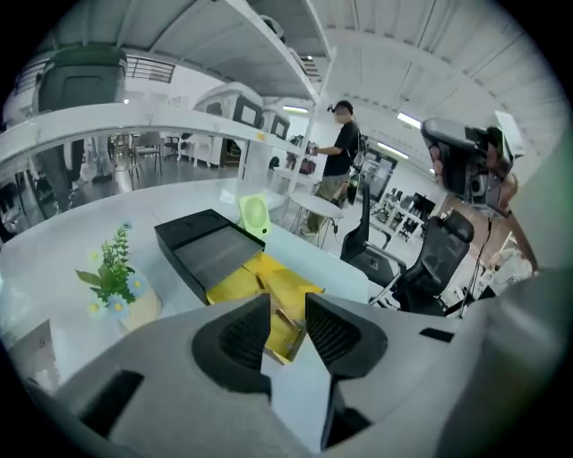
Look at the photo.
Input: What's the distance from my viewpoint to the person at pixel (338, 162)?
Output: 55.4 inches.
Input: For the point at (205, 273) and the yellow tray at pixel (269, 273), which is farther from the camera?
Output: The yellow tray at pixel (269, 273).
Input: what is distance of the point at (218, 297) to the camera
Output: 10.8 inches.
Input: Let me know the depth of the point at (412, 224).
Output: 130.2 inches.
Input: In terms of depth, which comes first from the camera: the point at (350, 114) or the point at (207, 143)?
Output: The point at (350, 114).
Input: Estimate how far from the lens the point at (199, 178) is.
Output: 86.8 inches.
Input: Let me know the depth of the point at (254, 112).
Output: 24.3 inches.
